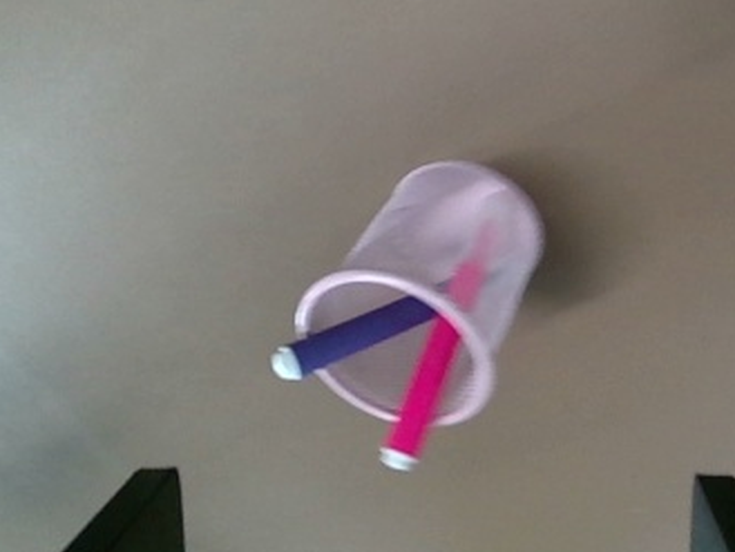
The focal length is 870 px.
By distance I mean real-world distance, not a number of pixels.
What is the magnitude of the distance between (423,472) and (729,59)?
0.361 meters

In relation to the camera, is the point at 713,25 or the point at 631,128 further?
the point at 631,128

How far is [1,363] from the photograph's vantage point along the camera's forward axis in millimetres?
733

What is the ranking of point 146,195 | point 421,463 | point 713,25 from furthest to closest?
point 421,463 → point 146,195 → point 713,25

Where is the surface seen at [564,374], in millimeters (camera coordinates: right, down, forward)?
(112, 56, 489)

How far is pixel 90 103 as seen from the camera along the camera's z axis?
0.511 metres

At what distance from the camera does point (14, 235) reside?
619 mm

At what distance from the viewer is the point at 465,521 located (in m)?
0.614

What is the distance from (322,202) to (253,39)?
9.7 cm

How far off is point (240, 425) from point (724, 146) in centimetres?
41.2

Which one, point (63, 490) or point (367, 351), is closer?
point (367, 351)

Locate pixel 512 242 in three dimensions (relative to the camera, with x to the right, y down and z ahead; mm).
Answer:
(70, -16, 413)

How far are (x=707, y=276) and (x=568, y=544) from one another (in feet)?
0.830

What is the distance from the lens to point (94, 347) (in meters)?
0.664

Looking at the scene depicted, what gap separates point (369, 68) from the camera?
0.415m

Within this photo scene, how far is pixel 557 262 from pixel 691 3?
6.18 inches

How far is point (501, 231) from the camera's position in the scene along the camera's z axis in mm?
412

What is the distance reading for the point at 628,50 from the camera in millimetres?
352

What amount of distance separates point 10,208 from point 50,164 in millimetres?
65

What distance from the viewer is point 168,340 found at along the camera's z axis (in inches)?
24.52

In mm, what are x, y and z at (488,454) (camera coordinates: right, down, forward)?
(78, 113, 560)

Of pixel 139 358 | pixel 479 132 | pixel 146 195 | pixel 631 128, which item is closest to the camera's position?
pixel 631 128

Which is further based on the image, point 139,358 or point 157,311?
point 139,358
